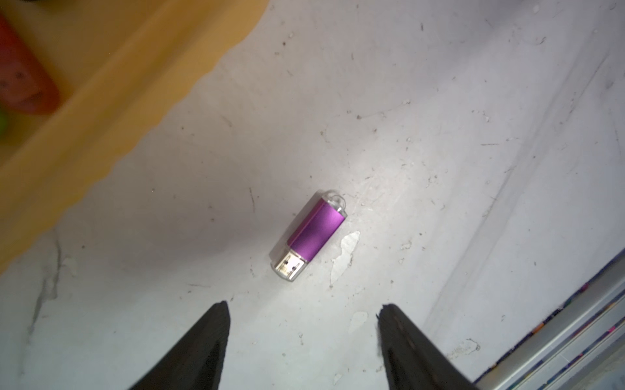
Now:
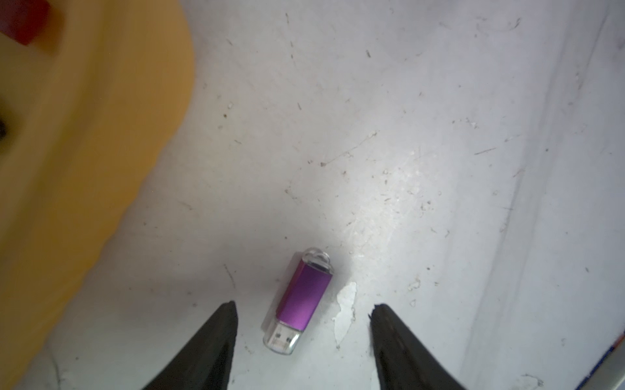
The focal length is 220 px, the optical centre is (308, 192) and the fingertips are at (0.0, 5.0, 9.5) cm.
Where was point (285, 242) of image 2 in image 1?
[309, 181]
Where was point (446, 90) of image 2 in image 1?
[474, 81]
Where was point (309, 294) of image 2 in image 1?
[322, 231]
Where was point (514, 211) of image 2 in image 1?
[497, 202]
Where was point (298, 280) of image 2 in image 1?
[315, 216]
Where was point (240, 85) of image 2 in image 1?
[304, 18]
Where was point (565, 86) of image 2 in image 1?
[561, 107]
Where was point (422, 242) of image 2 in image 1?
[421, 210]
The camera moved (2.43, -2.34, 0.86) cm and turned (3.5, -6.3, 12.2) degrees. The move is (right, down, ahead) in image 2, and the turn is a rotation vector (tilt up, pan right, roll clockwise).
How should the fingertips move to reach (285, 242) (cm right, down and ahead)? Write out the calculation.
Same point in image 1: (309, 181)
Lens distortion: small
Corrected for the turn = (309, 181) rotated by (-3.5, 6.3, -12.2) degrees = (332, 192)
Shift in y = 192 - 242 = -50 px
Pixels from centre = 192 - 192 = 0 px
Depth = (focal length · move down - pixels from centre · move ahead) / shift = (220 · (-2.34) - 0 · 0.86) / (-50) = (-514.8 - 0) / (-50) = -514.8 / (-50) = 10.3 cm
Right of the camera = (x - centre x) · depth / focal length = (285 - 308) · 10.3 / 220 = -1.1 cm
Down from the camera = (y - centre y) · depth / focal length = (242 - 192) · 10.3 / 220 = 2.3 cm
From the fingertips = (right, down, depth) - fingertips = (-1.1, 2.3, 10.3) - (0.0, 5.0, 9.5) = (-1.1, -2.7, 0.8) cm
Between the fingers? no
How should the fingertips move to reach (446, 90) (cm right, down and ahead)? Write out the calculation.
Same point in image 1: (474, 81)
Lens distortion: small
Corrected for the turn = (474, 81) rotated by (-3.5, 6.3, -12.2) degrees = (480, 52)
Shift in y = 52 - 90 = -38 px
Pixels from centre = 52 - 192 = -140 px
Depth = (focal length · move down - pixels from centre · move ahead) / shift = (220 · (-2.34) - (-140) · 0.86) / (-38) = (-514.8 - (-120.4)) / (-38) = -394.4 / (-38) = 10.4 cm
Right of the camera ≈ 6.6 cm
Down from the camera ≈ -4.5 cm
From the fingertips = (right, down, depth) - fingertips = (6.6, -4.5, 10.4) - (0.0, 5.0, 9.5) = (6.6, -9.5, 0.9) cm
Between the fingers? no
